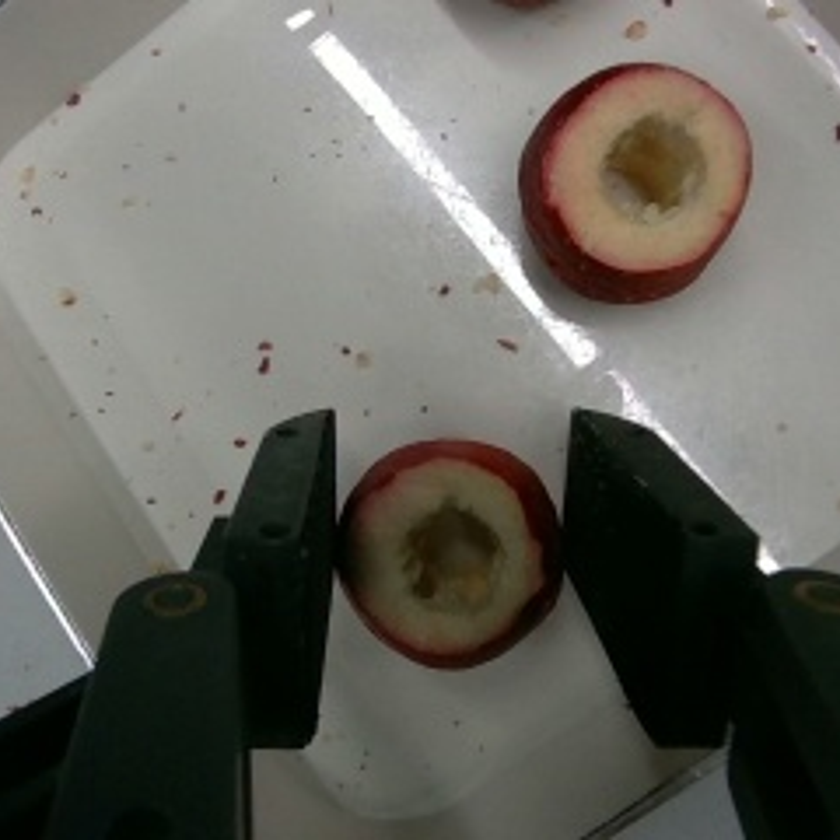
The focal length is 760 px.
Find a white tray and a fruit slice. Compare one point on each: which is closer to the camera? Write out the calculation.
White tray: pixel (194, 246), depth: about 12.7 cm
Fruit slice: pixel (631, 173), depth: about 10.0 cm
Comparison: 10.0 < 12.7
Closer: fruit slice
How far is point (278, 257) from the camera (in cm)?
12.4
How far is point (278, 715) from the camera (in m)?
0.071
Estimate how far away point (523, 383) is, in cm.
11.6
